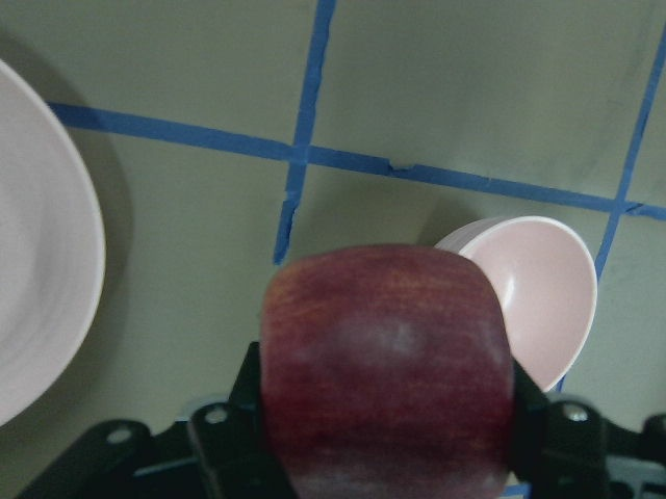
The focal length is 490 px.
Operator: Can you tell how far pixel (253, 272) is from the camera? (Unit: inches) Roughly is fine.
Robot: 11 inches
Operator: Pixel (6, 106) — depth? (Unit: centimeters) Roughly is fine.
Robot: 20 centimeters
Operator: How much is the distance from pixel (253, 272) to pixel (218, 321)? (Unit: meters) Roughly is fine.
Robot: 0.03 meters
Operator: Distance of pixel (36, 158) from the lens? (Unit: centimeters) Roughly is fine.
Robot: 21 centimeters
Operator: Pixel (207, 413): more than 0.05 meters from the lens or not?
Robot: yep
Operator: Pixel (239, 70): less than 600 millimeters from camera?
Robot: yep
